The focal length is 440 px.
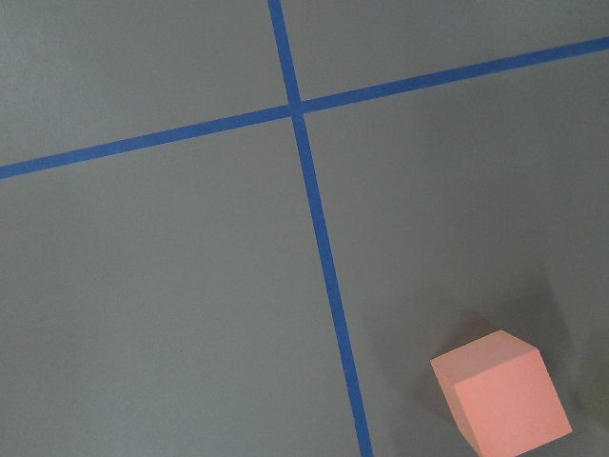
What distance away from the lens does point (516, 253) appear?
1.166 feet

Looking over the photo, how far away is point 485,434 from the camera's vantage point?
0.29 m

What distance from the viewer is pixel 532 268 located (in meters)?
0.35

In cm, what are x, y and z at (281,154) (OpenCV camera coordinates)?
(-1.9, -6.2, 36.0)

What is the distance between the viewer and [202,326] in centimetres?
36.3

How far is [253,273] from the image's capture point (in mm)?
362

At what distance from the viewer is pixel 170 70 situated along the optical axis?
0.36 m

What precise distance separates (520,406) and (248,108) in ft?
0.97

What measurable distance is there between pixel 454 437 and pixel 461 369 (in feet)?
0.27

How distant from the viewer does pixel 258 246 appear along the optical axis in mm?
361

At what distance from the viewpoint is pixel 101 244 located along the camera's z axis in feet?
1.20

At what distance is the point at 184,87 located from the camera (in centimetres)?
36.2

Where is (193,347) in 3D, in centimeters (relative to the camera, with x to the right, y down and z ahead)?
(-9.1, 9.7, 36.4)

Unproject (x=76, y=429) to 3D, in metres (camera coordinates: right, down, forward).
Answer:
(-0.190, 0.166, 0.367)

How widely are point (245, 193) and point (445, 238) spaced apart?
0.545 ft

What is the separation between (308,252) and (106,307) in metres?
0.17

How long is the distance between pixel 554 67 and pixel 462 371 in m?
0.25

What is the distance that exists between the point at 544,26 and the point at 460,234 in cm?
18.1
